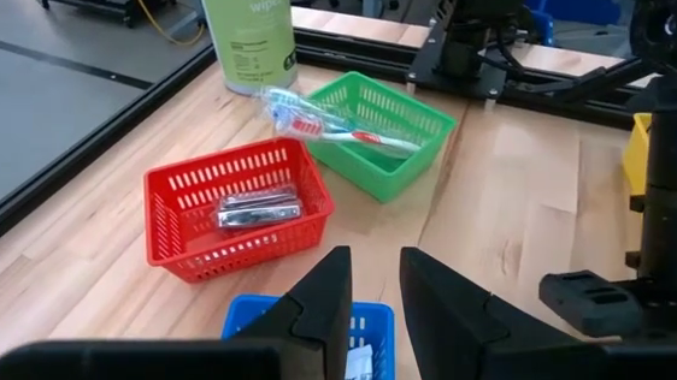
* **real distance the point at 589,21 to the point at 489,156:** 8.3 ft
* **closer one (the point at 589,21, the point at 101,136):** the point at 101,136
* **the point at 80,96 vs the point at 245,168 nearer:** the point at 245,168
* **the point at 489,156 distance to camera:** 1.5 ft
* **sensor-to-point at 151,64 distance:** 7.6 ft
* **depth at the point at 606,53:** 6.9 ft
